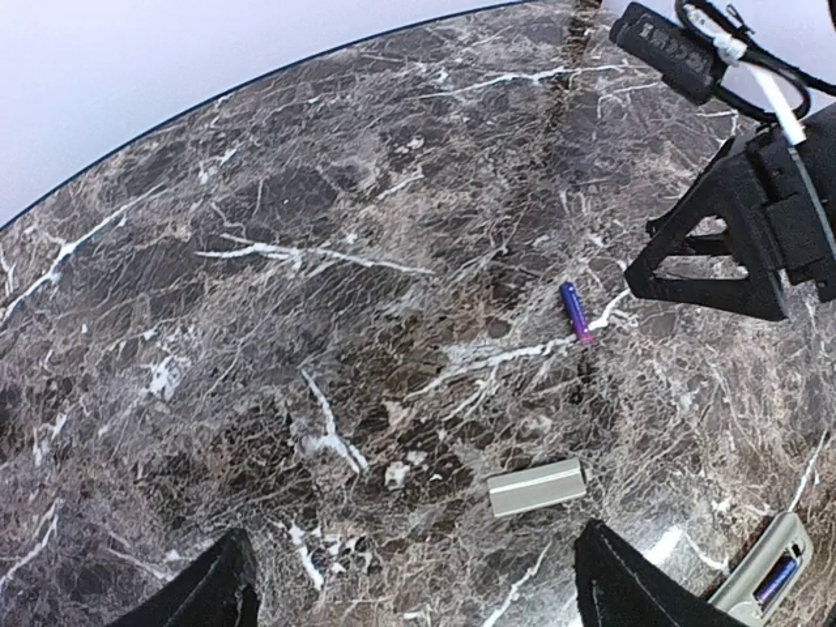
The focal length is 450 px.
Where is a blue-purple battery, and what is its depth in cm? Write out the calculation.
Location: (567, 290)
Endpoints: (564, 282), (586, 343)
Size in the image = sqrt((586 - 564)**2 + (343 - 282)**2) = 65 px
Actual size ~ 4.4 cm
Depth = focal length * actual size / size in the image = 450 * 4.4 / 65 = 30.5 cm
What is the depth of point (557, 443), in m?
0.253
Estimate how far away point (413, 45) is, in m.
0.425
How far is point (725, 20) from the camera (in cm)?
13.3
